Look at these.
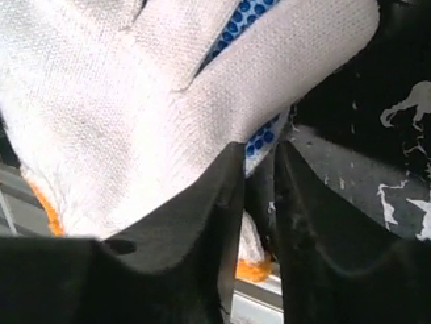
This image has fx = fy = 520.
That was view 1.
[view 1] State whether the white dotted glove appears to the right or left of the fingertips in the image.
left

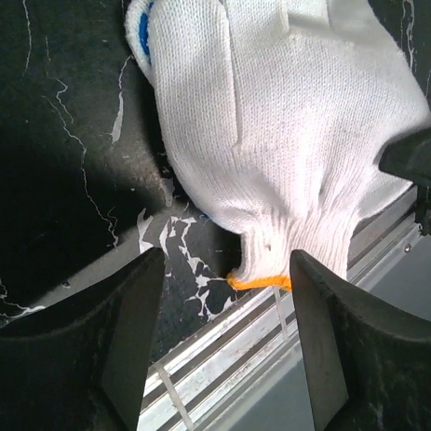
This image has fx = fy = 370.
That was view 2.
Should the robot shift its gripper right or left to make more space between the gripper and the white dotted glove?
left

